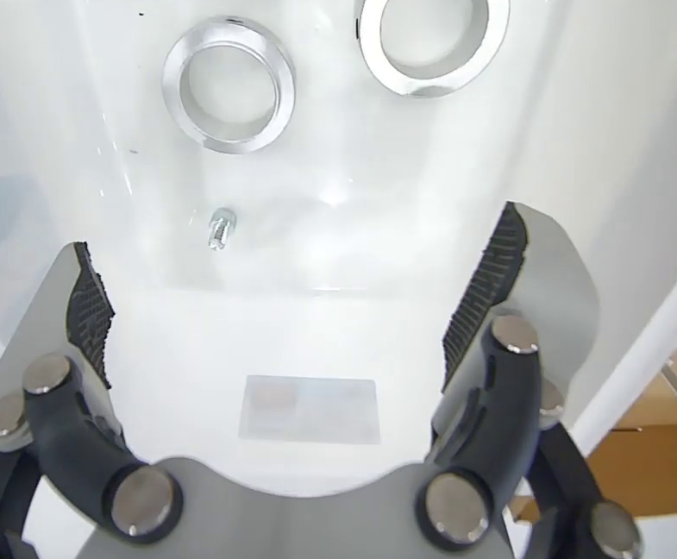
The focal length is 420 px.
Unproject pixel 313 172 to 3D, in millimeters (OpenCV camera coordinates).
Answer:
(-13, -48, 184)

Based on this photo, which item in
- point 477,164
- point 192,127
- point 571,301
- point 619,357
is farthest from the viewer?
point 477,164

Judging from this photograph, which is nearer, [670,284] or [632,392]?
[670,284]

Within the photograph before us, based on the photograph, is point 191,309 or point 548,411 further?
point 191,309

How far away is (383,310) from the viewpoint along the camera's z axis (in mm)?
250

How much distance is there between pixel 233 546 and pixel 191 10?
156mm

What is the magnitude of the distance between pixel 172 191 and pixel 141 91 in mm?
47

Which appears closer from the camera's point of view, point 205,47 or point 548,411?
point 548,411

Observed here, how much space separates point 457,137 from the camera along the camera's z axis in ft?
0.57

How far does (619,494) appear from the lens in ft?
1.02

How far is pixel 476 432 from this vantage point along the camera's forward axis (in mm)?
74

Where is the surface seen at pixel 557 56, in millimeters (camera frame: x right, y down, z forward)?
(85, -86, 154)

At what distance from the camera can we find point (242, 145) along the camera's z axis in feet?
0.52

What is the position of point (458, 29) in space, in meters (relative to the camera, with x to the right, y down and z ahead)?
(0.044, -0.091, 0.144)

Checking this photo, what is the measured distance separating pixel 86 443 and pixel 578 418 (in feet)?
0.49

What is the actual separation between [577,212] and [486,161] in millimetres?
60

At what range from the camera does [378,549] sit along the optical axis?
0.06 m

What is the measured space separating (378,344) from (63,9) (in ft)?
0.77

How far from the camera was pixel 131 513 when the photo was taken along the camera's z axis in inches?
2.24

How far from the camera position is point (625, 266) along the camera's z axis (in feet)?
0.69

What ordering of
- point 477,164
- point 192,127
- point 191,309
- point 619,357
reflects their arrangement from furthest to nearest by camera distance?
1. point 191,309
2. point 477,164
3. point 192,127
4. point 619,357

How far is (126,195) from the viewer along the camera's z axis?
185 millimetres

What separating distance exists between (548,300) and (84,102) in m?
0.18
